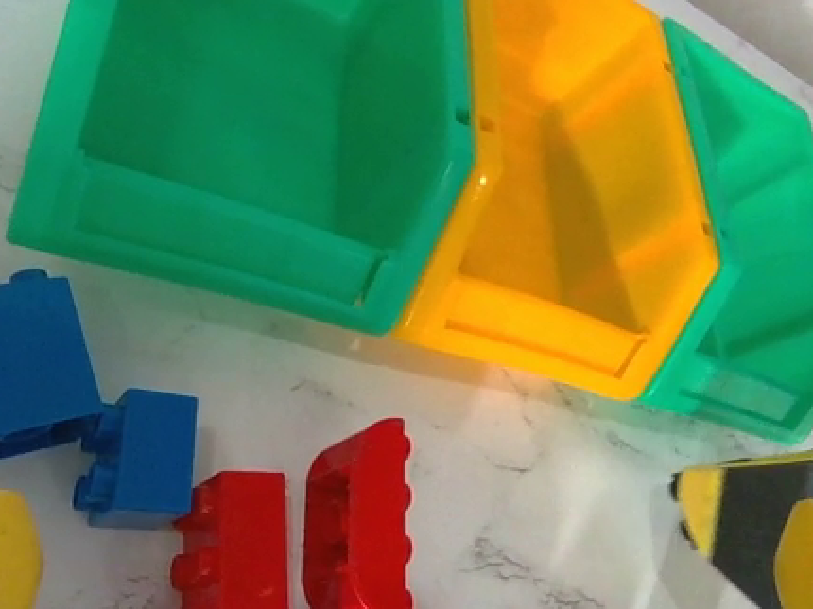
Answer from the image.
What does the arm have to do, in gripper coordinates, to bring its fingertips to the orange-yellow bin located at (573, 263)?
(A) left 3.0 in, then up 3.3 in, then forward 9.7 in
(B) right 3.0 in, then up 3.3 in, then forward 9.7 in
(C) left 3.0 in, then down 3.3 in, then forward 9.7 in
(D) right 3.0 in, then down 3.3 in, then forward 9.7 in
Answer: (D) right 3.0 in, then down 3.3 in, then forward 9.7 in
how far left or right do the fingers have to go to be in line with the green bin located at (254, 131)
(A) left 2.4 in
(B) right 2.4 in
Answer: (A) left 2.4 in
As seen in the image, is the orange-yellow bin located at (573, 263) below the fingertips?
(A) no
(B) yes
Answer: (A) no
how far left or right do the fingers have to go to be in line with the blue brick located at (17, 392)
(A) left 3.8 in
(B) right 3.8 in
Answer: (A) left 3.8 in
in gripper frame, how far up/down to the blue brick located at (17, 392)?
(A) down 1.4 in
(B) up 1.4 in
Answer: (A) down 1.4 in
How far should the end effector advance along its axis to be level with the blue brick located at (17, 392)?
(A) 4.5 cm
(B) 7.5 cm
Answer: (B) 7.5 cm
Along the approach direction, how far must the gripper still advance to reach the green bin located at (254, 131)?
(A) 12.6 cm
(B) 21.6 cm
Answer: (B) 21.6 cm
